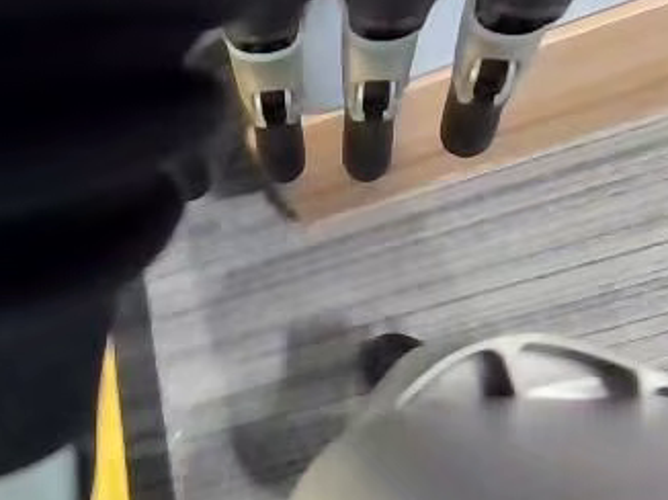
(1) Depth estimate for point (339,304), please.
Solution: ~26.5 inches
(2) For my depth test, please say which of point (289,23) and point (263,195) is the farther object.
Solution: point (263,195)
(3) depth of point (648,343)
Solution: ~25.0 inches
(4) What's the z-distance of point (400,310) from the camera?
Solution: ~26.2 inches
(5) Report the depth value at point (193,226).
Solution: ~27.9 inches
